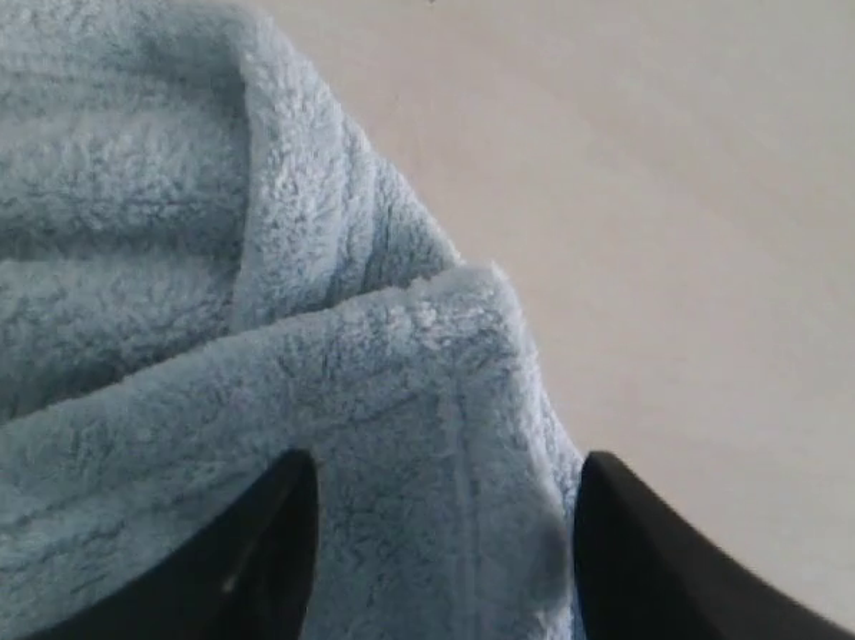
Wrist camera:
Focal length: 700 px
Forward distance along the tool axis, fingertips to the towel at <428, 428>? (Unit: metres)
0.017 metres or so.
